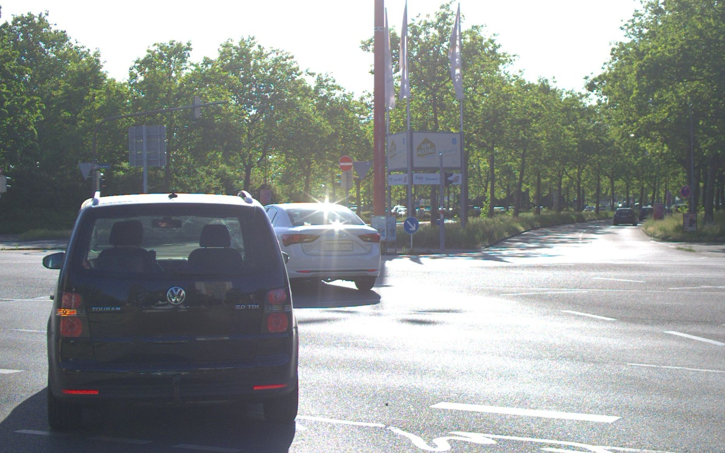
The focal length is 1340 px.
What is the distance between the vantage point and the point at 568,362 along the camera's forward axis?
12.9 meters

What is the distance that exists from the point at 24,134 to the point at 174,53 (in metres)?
10.6

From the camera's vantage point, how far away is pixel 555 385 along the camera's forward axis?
452 inches

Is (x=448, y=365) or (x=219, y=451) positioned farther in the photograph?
(x=448, y=365)

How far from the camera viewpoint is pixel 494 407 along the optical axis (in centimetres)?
1029

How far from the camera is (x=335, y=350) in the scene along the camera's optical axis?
13954 mm

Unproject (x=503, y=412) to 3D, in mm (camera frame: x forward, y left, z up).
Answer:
(9997, -1050, -1380)

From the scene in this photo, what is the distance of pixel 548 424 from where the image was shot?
9580mm

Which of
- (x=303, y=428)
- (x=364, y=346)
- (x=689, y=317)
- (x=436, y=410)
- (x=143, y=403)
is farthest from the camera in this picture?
(x=689, y=317)

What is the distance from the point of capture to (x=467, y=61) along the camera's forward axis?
56.7m

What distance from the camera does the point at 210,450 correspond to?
334 inches

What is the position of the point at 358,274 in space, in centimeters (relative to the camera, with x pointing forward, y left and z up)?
(2079, 6, -74)

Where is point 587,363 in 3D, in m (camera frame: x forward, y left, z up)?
(12.74, -2.13, -1.29)

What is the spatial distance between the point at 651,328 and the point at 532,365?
394 cm

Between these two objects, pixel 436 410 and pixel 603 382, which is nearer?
pixel 436 410

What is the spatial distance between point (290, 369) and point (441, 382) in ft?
10.5

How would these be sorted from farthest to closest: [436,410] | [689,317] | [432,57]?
[432,57]
[689,317]
[436,410]

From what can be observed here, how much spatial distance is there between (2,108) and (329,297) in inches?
2165

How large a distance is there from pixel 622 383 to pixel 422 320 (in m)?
5.84

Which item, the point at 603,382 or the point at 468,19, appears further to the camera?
the point at 468,19

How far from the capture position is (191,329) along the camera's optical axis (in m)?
8.38

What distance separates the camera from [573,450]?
8.60m

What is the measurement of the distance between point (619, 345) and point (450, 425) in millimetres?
5486
